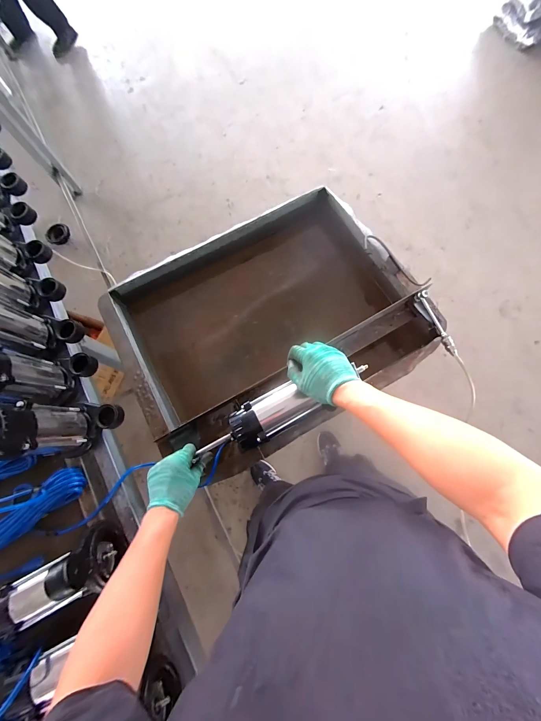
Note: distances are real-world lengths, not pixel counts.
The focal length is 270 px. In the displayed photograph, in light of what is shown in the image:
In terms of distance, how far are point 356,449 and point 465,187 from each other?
5.814ft

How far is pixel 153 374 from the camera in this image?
0.755 m

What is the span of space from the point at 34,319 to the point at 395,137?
94.64 inches

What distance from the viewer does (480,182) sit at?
5.701 feet

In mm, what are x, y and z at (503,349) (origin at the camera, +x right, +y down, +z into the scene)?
(1328, -64, 1567)

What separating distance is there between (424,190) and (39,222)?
260.3 centimetres

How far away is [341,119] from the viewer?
1987 millimetres

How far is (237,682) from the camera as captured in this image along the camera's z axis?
0.208 meters

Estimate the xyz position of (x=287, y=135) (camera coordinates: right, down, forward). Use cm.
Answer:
(12.0, -161.7, 197.6)

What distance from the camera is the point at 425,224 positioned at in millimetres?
1754

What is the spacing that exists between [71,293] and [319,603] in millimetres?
2002

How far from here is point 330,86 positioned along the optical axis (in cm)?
207.8

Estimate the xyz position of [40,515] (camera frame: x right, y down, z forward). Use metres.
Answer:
(-0.497, 0.336, 0.594)

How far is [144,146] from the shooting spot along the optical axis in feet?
6.160

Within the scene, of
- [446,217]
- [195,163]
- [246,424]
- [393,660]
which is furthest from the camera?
[195,163]

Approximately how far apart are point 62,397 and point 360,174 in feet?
6.955

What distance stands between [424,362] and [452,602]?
1534 millimetres

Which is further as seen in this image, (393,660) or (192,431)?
(192,431)

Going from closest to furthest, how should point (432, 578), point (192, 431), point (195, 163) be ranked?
point (432, 578), point (192, 431), point (195, 163)

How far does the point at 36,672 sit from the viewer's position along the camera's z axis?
0.492 meters

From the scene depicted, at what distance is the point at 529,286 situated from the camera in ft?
5.796

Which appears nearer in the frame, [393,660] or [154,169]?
[393,660]

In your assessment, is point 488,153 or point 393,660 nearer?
point 393,660
